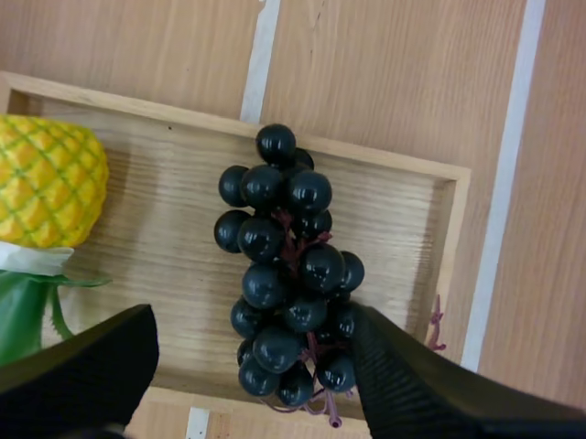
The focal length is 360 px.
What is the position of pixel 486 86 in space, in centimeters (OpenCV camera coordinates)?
(12.0, -8.6, 22.1)

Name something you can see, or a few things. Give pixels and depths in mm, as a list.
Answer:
- grapes (289, 274): 164 mm

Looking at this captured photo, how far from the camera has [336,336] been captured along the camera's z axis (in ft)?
0.598

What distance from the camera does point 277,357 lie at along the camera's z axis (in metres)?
0.160

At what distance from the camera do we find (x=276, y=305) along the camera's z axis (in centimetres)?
16.0

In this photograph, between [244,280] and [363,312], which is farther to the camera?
[244,280]

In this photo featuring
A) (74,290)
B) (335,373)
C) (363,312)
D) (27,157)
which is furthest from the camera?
(74,290)

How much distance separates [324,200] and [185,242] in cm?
9.6

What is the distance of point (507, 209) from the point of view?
0.737 ft

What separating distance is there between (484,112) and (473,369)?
0.542 ft

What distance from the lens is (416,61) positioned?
0.218 m

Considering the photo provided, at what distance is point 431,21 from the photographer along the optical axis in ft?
0.712

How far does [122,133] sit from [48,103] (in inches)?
1.76

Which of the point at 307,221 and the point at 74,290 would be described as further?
the point at 74,290

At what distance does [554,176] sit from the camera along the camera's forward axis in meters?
0.225

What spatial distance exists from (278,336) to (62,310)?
0.139 meters

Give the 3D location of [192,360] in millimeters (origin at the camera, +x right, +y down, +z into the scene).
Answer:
(-61, 83, 212)

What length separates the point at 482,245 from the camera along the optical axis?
225 mm
